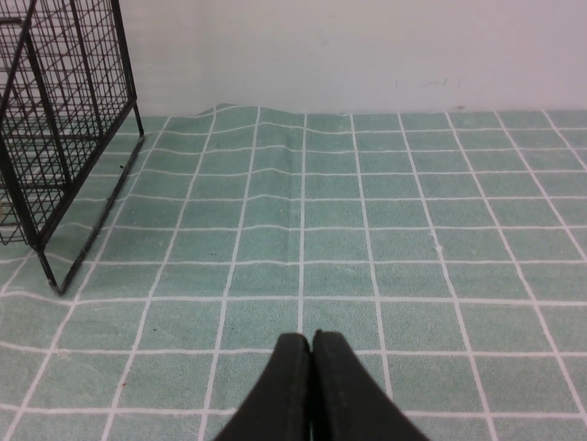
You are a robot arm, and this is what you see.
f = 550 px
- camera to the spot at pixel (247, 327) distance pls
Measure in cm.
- 34cm
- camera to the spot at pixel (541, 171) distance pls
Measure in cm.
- 48cm
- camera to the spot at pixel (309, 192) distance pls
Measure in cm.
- 46cm
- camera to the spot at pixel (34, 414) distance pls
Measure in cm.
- 29cm
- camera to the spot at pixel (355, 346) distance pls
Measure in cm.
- 32cm
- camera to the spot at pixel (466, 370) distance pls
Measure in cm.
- 31cm
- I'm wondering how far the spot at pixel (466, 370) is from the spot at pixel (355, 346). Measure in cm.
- 6cm
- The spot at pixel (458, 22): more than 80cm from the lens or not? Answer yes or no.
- no
